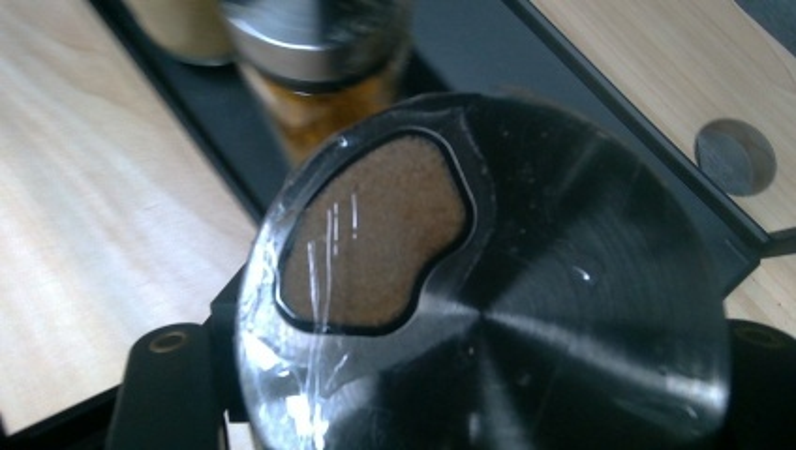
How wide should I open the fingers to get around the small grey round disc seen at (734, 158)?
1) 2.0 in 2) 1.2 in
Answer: 1
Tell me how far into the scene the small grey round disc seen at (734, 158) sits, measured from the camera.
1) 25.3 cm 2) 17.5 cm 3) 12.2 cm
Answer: 1
